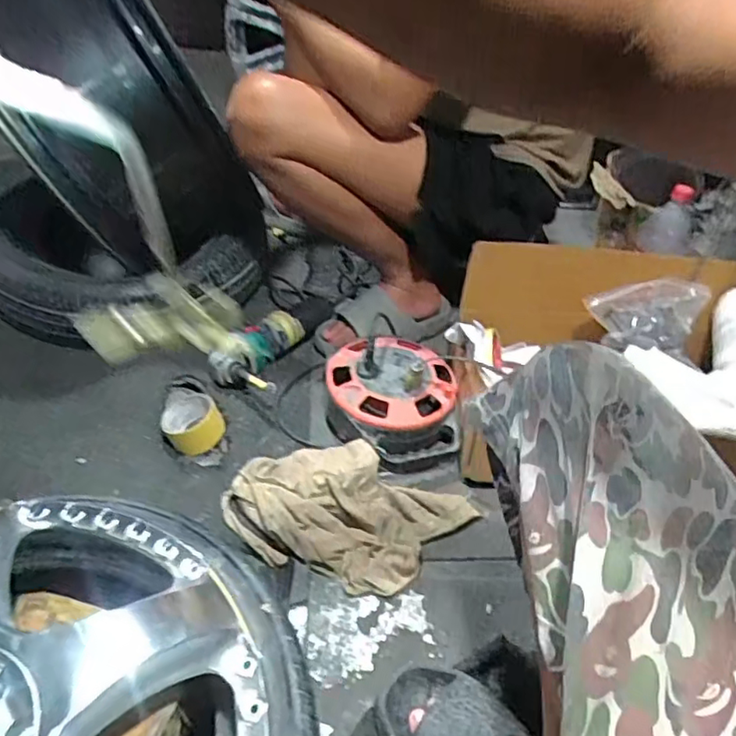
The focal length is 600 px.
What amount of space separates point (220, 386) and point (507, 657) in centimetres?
60.8

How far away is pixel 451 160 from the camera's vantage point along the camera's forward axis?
2.926ft

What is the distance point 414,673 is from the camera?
0.669m

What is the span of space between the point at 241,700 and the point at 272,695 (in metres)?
0.065

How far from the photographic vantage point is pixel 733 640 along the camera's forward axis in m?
0.360

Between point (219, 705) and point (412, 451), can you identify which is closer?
point (219, 705)

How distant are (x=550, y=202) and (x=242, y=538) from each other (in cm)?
71.0

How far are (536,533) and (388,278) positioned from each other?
0.699 m

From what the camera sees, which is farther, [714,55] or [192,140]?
[192,140]

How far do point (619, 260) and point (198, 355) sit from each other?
71.6cm

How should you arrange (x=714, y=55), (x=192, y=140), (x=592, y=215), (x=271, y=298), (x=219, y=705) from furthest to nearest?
(x=592, y=215), (x=271, y=298), (x=192, y=140), (x=219, y=705), (x=714, y=55)

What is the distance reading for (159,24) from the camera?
788mm

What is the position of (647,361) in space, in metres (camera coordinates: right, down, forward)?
(0.404, -0.010, 0.869)

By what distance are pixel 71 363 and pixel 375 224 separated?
22.36 inches

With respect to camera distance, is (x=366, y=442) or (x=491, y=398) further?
(x=366, y=442)

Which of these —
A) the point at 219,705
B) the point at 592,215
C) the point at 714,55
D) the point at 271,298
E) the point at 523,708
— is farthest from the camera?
the point at 592,215

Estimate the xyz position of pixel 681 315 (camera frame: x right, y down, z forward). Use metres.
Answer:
(0.501, -0.084, 0.963)

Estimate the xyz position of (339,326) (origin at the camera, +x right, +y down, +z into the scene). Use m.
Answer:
(-0.052, -0.077, 1.108)

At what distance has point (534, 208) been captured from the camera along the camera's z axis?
39.57 inches

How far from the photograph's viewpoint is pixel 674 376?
0.847 metres

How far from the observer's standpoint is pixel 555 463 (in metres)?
0.449

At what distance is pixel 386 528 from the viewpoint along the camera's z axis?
0.811m

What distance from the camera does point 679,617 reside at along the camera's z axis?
1.202 ft
